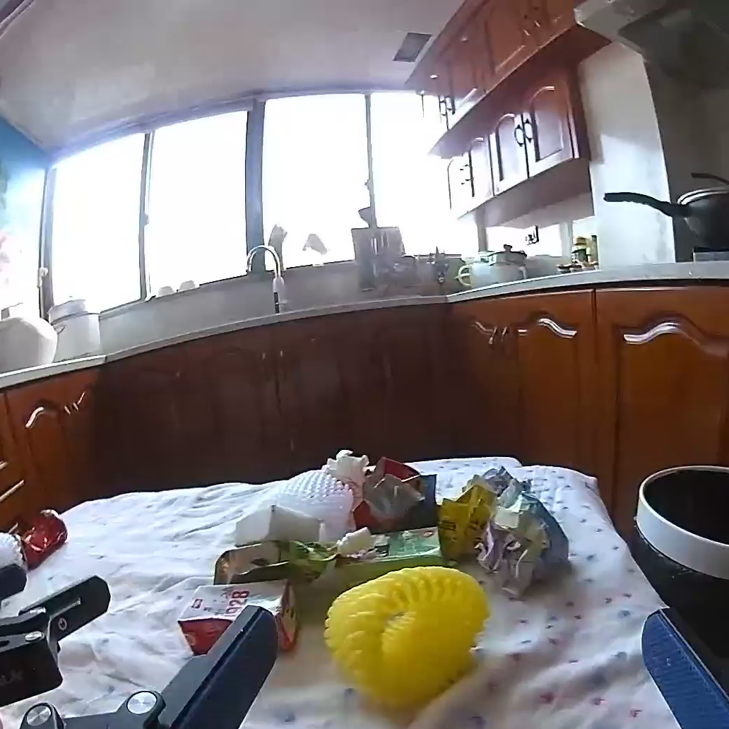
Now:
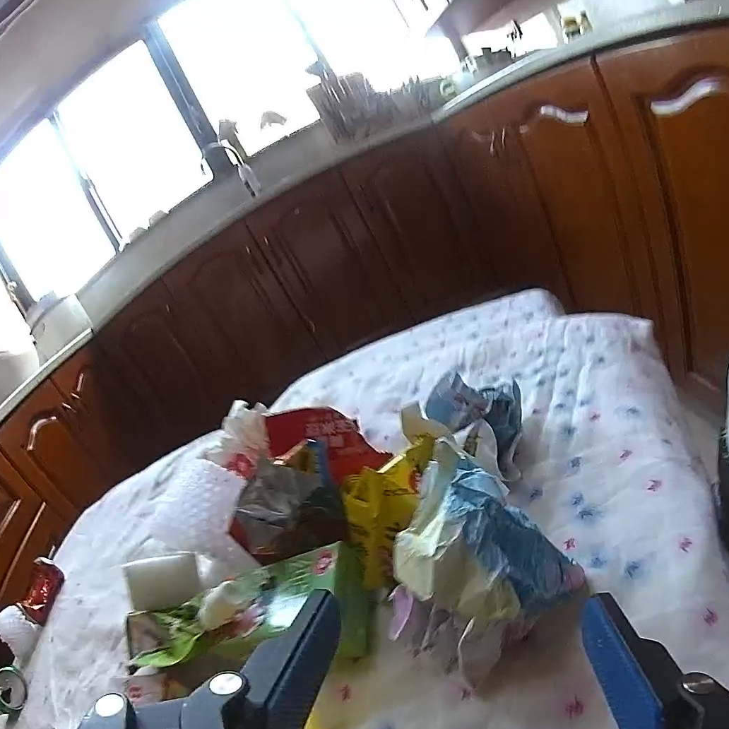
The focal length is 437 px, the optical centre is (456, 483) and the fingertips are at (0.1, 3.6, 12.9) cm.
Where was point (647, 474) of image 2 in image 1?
[595, 527]
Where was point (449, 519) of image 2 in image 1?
[522, 503]
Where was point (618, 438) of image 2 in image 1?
[579, 515]
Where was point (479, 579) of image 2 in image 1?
[536, 525]
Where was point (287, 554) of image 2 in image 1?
[394, 529]
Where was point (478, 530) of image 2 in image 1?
[534, 510]
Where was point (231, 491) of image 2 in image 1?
[344, 494]
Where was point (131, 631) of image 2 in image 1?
[225, 562]
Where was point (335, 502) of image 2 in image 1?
[431, 510]
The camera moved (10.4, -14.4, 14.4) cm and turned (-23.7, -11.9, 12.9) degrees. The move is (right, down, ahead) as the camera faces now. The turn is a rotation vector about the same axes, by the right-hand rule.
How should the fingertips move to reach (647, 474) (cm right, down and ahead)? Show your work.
Match in image 1: (595, 527)
Lens distortion: small
Without the rotation = (595, 527) rotated by (23.7, 11.9, -12.9) degrees = (703, 287)
Shift in y = 287 - 474 = -187 px
Pixels from centre = 287 - 483 = -196 px
Depth = (focal length * move down - pixels from centre * move ahead) / shift = (437 * (-14.4) - (-196) * 14.4) / (-187) = (-6292.8 - (-2822.4)) / (-187) = -3470.4 / (-187) = 18.6 cm
Right of the camera ~ 8.7 cm
Down from the camera ~ -0.4 cm
Offset = (right, down, depth) - fingertips = (8.7, -0.4, 18.6) - (0.1, 3.6, 12.9) = (8.6, -4.0, 5.7) cm
If I closed now, would that point be between the fingertips? no
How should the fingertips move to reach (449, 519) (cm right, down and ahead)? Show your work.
Match in image 1: (522, 503)
Lens distortion: small
Without the rotation = (522, 503) rotated by (23.7, 11.9, -12.9) degrees = (610, 281)
Shift in y = 281 - 519 = -238 px
Pixels from centre = 281 - 483 = -202 px
Depth = (focal length * move down - pixels from centre * move ahead) / shift = (437 * (-14.4) - (-202) * 14.4) / (-238) = (-6292.8 - (-2908.8)) / (-238) = -3384 / (-238) = 14.2 cm
Right of the camera = (x - centre x) * depth / focal length = (449 - 456) * 14.2 / 437 = -0.2 cm
Down from the camera = (y - centre y) * depth / focal length = (519 - 483) * 14.2 / 437 = 1.2 cm
Offset = (right, down, depth) - fingertips = (-0.2, 1.2, 14.2) - (0.1, 3.6, 12.9) = (-0.3, -2.4, 1.3) cm
If I closed now, would that point be between the fingertips? no
